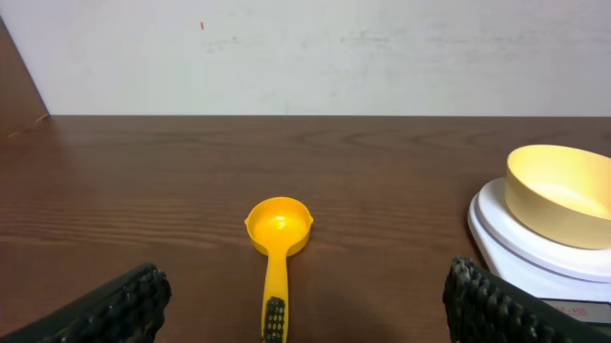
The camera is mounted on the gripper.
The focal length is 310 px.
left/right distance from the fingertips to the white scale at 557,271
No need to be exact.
Right by 21cm
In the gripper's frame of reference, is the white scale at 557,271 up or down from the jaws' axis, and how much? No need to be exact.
Down by 12cm
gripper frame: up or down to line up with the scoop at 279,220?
Down
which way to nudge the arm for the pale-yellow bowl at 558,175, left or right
Right
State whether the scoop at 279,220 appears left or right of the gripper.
Left
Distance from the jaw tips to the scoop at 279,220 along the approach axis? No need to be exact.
21cm
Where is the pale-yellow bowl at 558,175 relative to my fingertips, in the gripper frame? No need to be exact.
Right by 27cm, down by 8cm, forward by 22cm
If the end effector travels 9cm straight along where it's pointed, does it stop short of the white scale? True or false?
True
